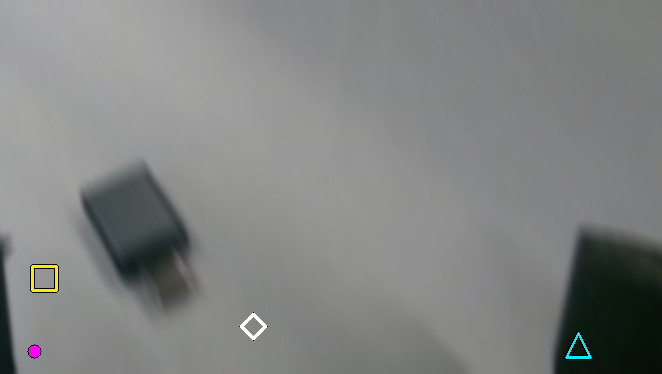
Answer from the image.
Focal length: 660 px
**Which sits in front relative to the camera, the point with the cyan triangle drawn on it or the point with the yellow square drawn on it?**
the point with the cyan triangle drawn on it

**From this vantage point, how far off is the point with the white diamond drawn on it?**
11.6 cm

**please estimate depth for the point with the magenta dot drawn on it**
10.8 cm

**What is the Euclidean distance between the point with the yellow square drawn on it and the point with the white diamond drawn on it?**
4.0 cm

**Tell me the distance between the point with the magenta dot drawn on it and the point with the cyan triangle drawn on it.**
8.7 cm

